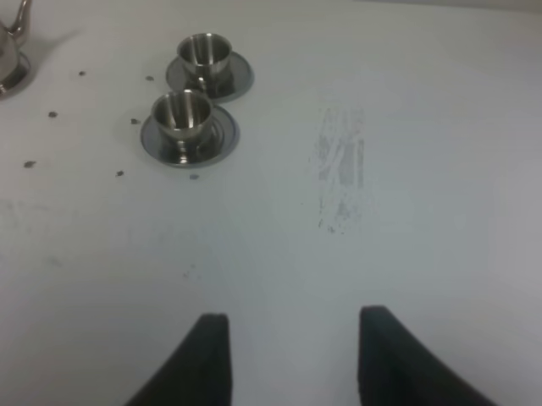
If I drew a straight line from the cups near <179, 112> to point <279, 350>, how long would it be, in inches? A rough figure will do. 10 in.
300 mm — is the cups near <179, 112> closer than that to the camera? No.
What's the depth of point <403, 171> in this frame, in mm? 499 mm.
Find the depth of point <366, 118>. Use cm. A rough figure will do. 55 cm.
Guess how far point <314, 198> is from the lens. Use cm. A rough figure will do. 48 cm.
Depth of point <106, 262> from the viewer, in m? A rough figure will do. 0.43 m.
